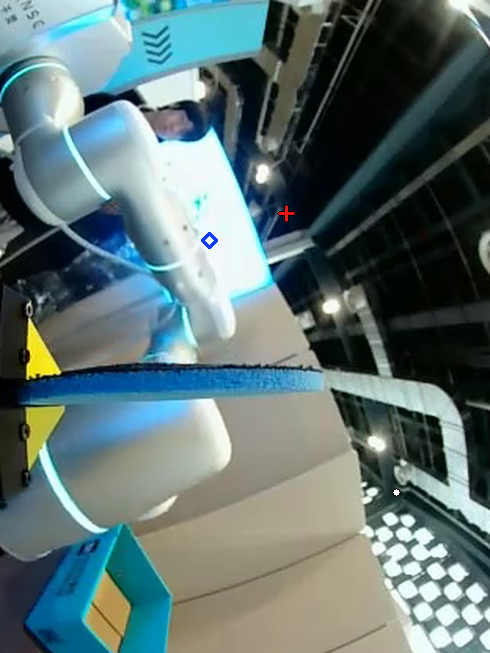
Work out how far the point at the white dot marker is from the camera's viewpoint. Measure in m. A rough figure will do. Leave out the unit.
5.1
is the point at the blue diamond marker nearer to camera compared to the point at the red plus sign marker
yes
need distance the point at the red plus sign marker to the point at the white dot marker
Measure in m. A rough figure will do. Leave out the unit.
5.4
